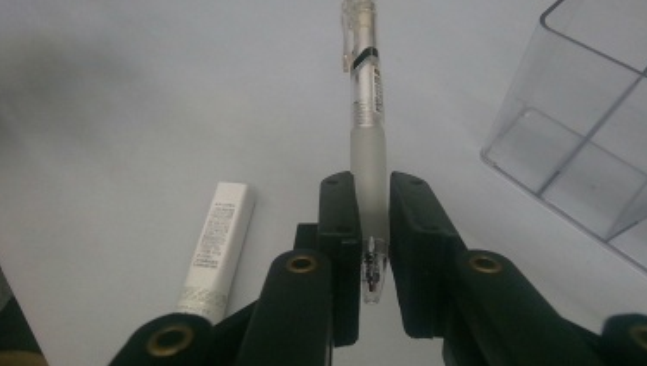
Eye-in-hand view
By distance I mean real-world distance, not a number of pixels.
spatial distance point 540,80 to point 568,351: 0.15 metres
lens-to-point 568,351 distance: 0.05 metres
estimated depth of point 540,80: 0.17 metres
